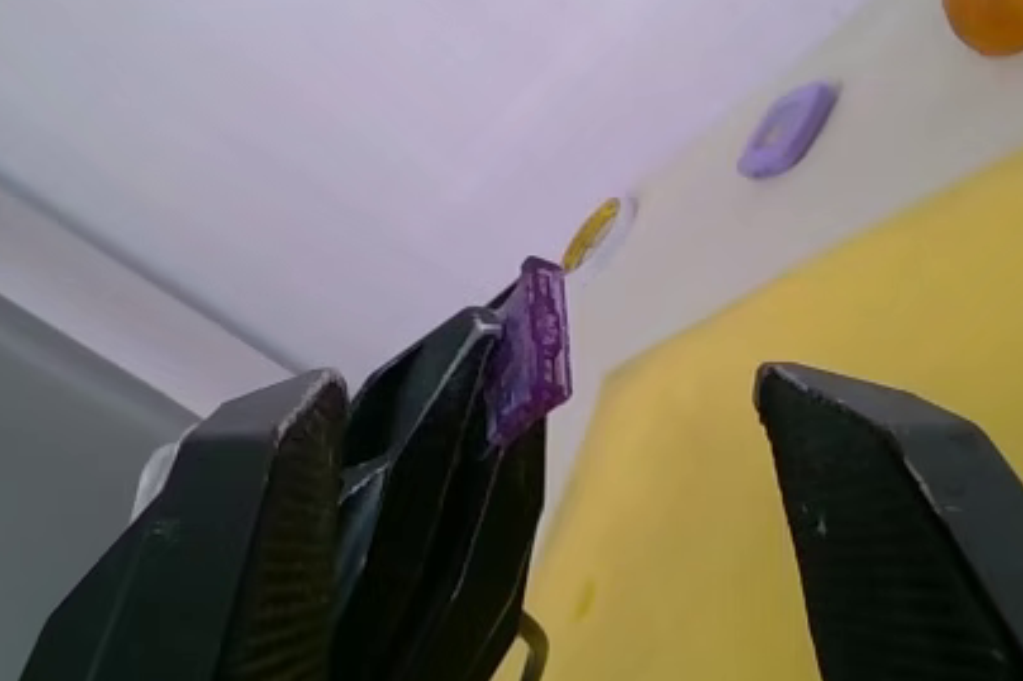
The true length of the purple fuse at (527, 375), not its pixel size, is 2 centimeters.
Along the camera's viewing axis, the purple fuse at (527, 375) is 11 centimeters out.
